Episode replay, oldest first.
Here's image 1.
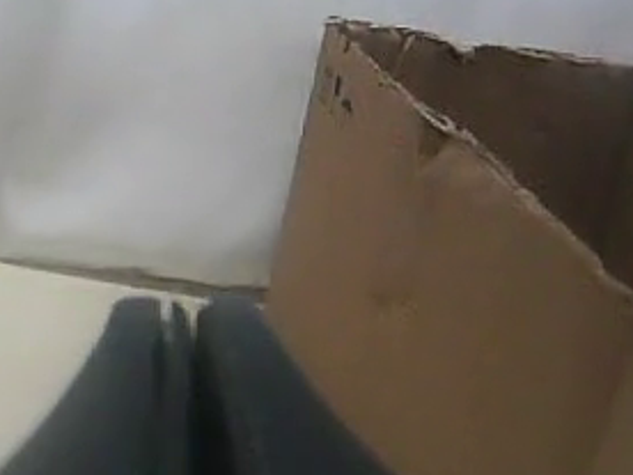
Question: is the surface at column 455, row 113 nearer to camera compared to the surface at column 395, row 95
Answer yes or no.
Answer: No.

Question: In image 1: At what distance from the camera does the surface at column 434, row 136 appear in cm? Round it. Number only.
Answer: 47

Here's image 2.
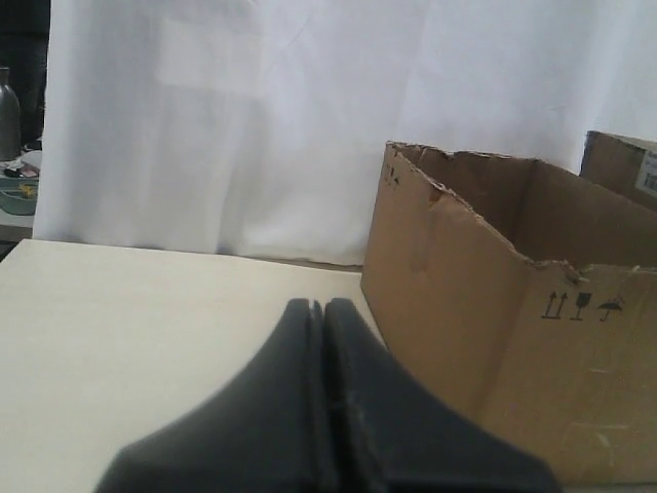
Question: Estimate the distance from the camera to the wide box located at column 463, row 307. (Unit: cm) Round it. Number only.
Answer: 39

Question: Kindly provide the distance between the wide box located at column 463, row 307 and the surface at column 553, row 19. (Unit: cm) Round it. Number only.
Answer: 45

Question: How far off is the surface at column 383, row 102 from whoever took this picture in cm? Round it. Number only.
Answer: 65

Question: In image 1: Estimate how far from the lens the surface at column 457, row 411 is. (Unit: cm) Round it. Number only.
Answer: 43

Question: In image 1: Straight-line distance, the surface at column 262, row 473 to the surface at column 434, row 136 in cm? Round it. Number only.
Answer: 40

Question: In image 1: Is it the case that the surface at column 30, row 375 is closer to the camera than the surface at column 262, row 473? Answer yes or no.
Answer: No.

